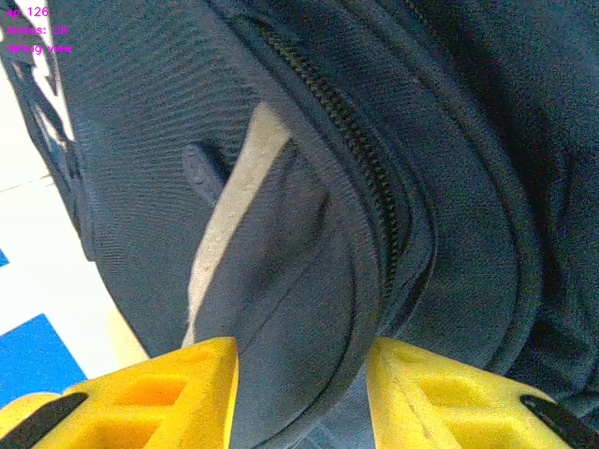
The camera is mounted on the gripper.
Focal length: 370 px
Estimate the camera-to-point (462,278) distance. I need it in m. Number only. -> 0.101
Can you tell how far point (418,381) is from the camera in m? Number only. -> 0.069
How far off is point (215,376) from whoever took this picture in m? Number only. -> 0.073
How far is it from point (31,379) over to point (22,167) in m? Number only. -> 0.374
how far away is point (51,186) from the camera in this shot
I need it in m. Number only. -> 0.739
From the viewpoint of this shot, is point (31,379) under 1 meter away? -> yes
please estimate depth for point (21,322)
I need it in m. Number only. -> 0.641
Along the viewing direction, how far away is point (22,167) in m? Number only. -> 0.659
